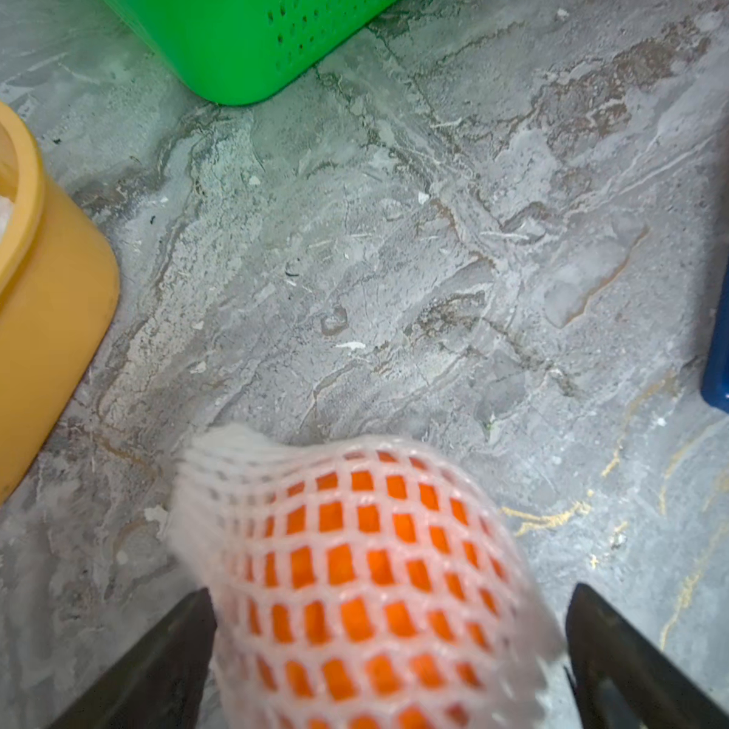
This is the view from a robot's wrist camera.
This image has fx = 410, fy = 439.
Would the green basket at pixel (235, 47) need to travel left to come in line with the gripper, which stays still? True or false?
False.

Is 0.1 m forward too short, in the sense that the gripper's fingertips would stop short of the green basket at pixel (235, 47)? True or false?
True.

